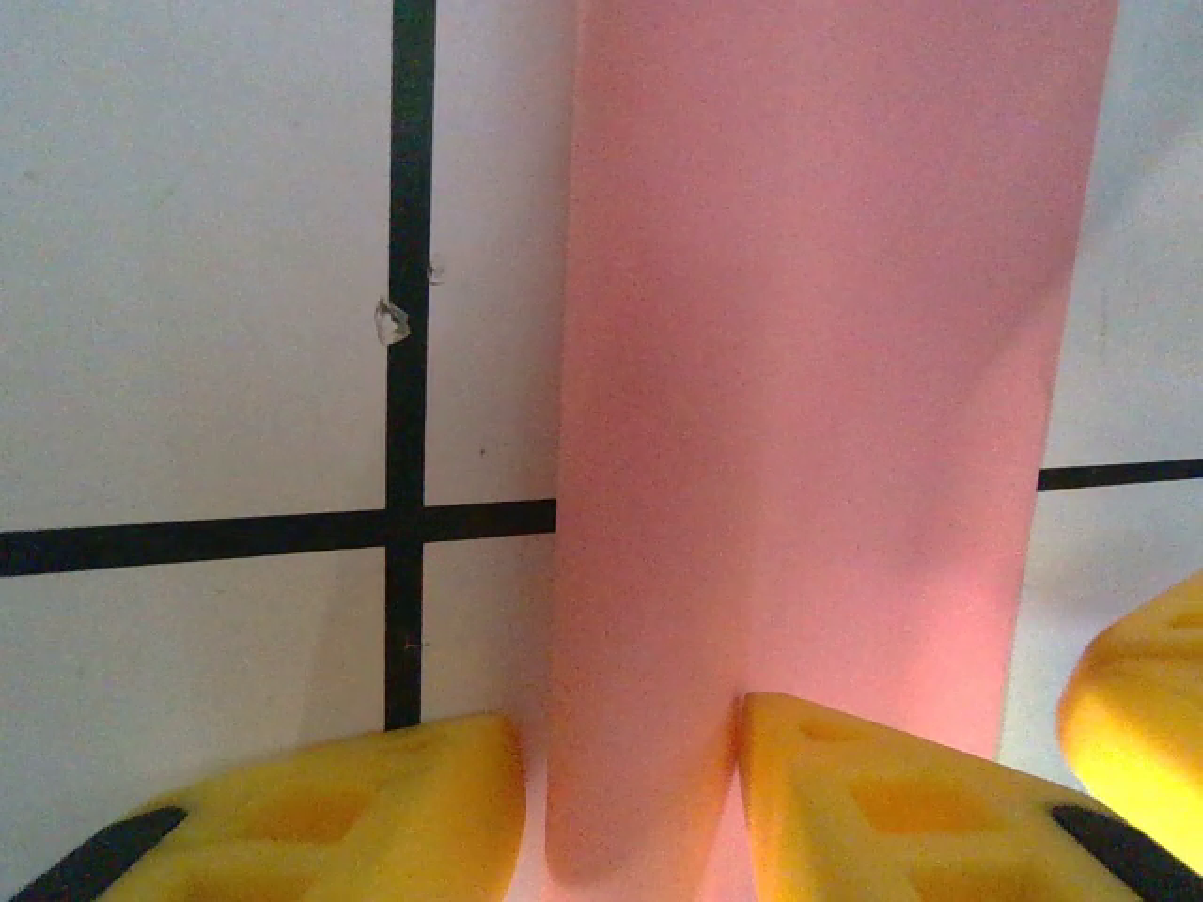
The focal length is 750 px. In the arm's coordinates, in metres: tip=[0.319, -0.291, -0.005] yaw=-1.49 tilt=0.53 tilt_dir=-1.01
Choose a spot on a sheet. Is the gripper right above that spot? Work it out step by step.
Sheet: pixel (809, 341)
Going straight down, the gripper lands at: (609, 726)
Gap right in the picture ≈ 0.021 m
Gap up in the picture ≈ 0.048 m
Picture right, in the arm's axes = (cos(yaw), sin(yaw)) = (cos(-1.49), sin(-1.49)) = (0.081, -0.997)
Picture up, in the arm's axes = (-sin(yaw), cos(yaw)) = (0.997, 0.081)
Move = gap right · picture right + gap up · picture up = 0.021 · (0.081, -0.997) + 0.048 · (0.997, 0.081) = (0.050, -0.017) m
Goal = tip + move = (0.319, -0.291) + (0.050, -0.017) = (0.369, -0.308) m
Distance to move = √(0.050² + (-0.017)²) = 0.053 m
Lined up (within 0.02 m)? 0.053 ≥ 0.02, so no
